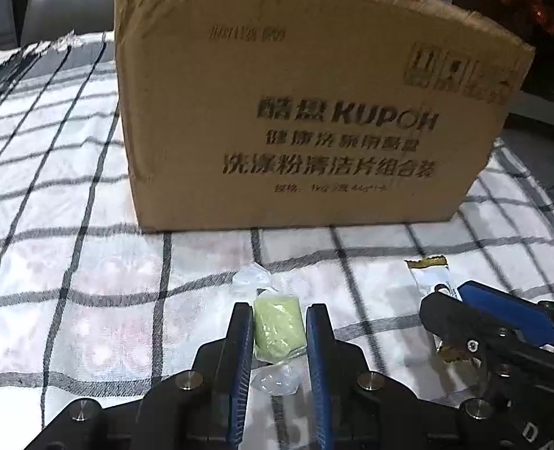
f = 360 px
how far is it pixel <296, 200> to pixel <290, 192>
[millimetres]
about 8 mm

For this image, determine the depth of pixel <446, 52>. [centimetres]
about 15.2 cm

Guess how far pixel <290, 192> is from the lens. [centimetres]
about 21.0 cm

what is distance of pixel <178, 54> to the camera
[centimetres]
about 13.6 cm

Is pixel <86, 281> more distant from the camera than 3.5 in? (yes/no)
yes

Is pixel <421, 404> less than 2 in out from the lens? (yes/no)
no

